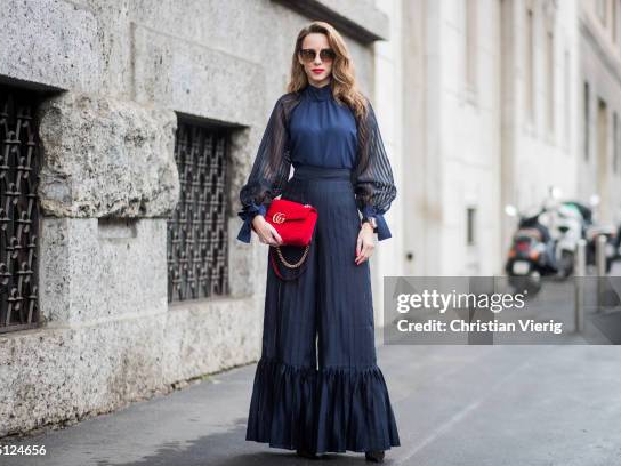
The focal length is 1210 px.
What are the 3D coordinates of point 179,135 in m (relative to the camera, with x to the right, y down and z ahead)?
(-0.87, -0.65, 8.10)

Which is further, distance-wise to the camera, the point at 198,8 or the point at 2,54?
the point at 198,8

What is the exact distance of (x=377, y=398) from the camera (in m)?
5.25

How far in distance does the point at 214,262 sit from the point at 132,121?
2129 mm

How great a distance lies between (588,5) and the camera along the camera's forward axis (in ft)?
103

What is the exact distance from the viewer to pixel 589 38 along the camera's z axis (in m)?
31.7

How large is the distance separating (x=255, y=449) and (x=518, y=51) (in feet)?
51.5

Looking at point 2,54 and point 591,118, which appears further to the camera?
point 591,118

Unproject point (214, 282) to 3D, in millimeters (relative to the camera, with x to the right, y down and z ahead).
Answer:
(-693, 357, 8694)

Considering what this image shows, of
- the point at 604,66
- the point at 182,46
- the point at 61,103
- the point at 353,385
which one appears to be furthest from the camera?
the point at 604,66

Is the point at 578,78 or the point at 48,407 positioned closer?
the point at 48,407

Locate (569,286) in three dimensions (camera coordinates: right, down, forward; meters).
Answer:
(3.76, 0.77, 17.58)

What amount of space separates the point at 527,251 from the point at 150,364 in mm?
9322

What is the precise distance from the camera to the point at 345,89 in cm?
537

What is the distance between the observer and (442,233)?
14.4m

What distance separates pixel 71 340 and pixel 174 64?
206cm

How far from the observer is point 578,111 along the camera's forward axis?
2906 centimetres

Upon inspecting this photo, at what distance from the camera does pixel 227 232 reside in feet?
29.1

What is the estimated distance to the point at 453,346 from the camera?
1023cm

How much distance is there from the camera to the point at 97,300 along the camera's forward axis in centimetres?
657

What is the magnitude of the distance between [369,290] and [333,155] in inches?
24.8

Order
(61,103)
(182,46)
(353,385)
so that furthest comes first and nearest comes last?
(182,46) > (61,103) > (353,385)

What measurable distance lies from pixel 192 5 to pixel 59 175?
1977 millimetres
